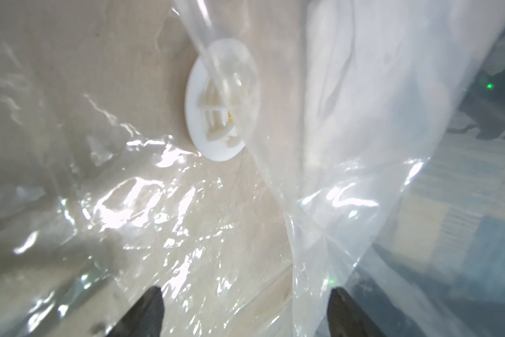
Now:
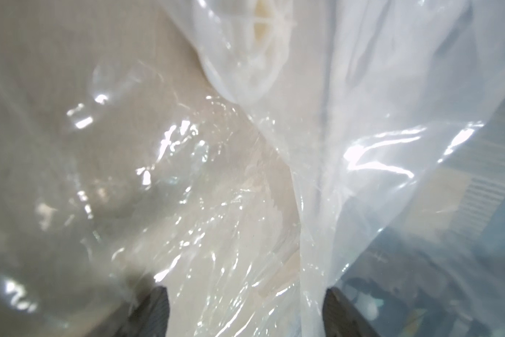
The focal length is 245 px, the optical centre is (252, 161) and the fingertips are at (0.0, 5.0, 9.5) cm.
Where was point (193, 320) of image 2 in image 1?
out of view
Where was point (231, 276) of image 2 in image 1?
[214, 303]
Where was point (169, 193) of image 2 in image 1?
[161, 229]
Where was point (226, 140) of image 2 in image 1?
[208, 187]
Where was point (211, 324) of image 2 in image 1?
out of view
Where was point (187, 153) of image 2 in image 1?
[176, 198]
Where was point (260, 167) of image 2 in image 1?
[238, 206]
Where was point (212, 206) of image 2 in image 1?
[197, 239]
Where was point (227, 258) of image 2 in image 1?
[210, 286]
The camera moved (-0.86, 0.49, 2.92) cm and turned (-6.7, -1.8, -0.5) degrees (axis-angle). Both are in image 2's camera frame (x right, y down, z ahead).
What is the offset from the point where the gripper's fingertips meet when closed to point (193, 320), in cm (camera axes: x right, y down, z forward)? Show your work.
Same point in image 1: out of view, so can't triangulate
Estimated depth: about 12.1 cm
Right of the camera: about -2.9 cm
Down from the camera: about 7.4 cm
From the fingertips = (right, down, depth) - fingertips = (-2.9, 7.4, 12.1) - (0.0, 5.0, 9.5) = (-2.9, 2.4, 2.6) cm
Between the fingers? no
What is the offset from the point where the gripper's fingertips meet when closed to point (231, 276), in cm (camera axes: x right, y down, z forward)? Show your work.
Same point in image 1: (214, 303)
Lens distortion: small, but non-square pixels can throw off triangulation
Estimated depth: about 13.9 cm
Right of the camera: about -1.1 cm
Down from the camera: about 6.1 cm
From the fingertips = (right, down, depth) - fingertips = (-1.1, 6.1, 13.9) - (0.0, 5.0, 9.5) = (-1.1, 1.1, 4.4) cm
Between the fingers? no
